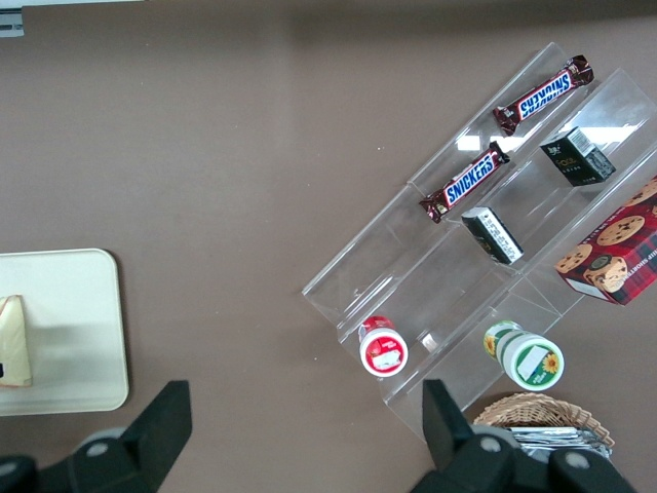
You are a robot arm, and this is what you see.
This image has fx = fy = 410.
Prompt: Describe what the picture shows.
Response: A clear compartmented organizer holds two candy bars, two small dark boxes and a red-labelled container, with a red plaid cookie box, a green-labelled container and a wicker basket by it, a pale tray with a wedge of food at left, and black gripper parts at the bottom.

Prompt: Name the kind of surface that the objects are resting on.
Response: They are on a plain, smooth, grayish-brown surface.

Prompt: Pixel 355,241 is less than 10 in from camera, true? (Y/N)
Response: N.

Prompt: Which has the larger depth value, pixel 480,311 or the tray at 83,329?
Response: The tray at 83,329.

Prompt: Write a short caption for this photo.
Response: Candy bars, small boxes and white-lidded containers sit in and around a clear organizer.

